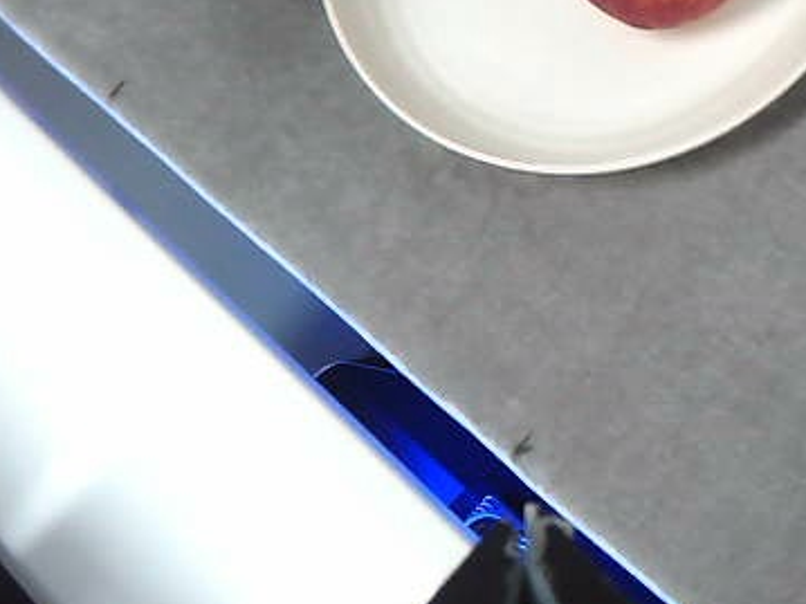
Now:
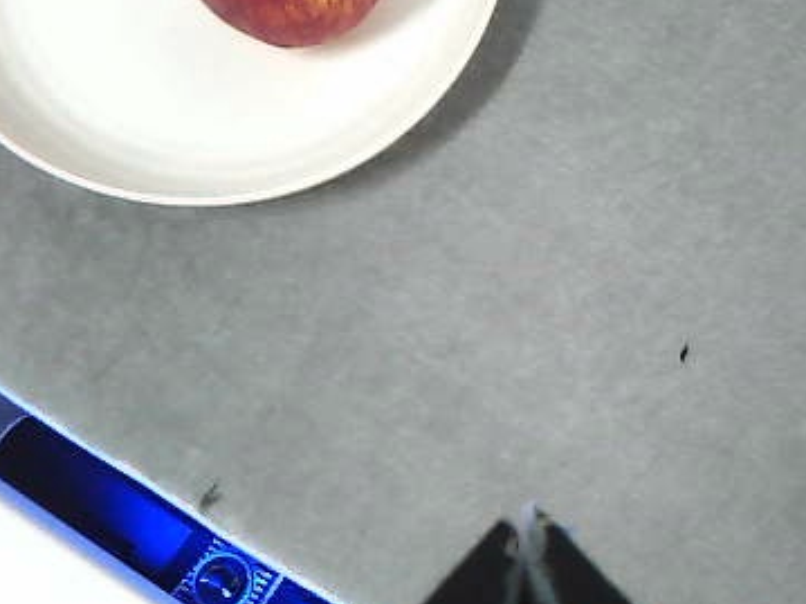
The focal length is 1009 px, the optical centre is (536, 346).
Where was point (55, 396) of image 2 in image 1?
[398, 336]
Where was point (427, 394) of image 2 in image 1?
[740, 376]
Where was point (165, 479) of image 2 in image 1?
[485, 424]
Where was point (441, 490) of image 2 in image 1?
[742, 473]
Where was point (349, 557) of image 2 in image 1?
[645, 524]
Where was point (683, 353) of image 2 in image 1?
out of view
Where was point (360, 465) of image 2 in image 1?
[665, 437]
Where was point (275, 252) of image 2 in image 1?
[607, 224]
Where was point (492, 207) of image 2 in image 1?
out of view
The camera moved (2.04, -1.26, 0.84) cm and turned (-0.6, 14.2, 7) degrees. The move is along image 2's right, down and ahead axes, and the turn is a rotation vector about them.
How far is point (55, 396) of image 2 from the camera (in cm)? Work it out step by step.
In image 1: (398, 336)
Lens distortion: small
Corrected for the turn = (398, 336) rotated by (0.6, -14.2, -7) degrees = (128, 358)
Disparity in x = 128 − 55 = 73 px
Pixels from centre = 128 − 536 = -408 px
Depth = (focal length × move right − pixels from centre × move ahead) ÷ disparity = (1009 × 2.04 − (-408) × 0.84) ÷ 73 = (2058.36 − (-342.72)) ÷ 73 = 2401.08 ÷ 73 = 32.9 cm
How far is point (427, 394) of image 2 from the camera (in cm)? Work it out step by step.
In image 1: (740, 376)
Lens distortion: small
Corrected for the turn = (740, 376) rotated by (0.6, -14.2, -7) degrees = (489, 355)
Disparity in x = 489 − 427 = 62 px
Pixels from centre = 489 − 536 = -47 px
Depth = (focal length × move right − pixels from centre × move ahead) ÷ disparity = (1009 × 2.04 − (-47) × 0.84) ÷ 62 = (2058.36 − (-39.48)) ÷ 62 = 2097.84 ÷ 62 = 33.8 cm
